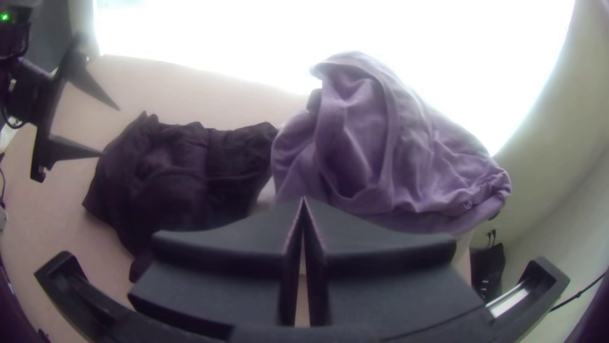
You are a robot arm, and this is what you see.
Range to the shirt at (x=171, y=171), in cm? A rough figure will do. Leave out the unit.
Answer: 23
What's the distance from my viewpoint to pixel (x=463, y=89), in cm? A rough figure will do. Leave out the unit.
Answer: 50
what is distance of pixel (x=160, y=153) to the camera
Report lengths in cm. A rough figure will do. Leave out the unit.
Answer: 27
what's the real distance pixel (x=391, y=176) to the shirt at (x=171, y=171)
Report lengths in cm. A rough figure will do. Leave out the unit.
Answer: 24
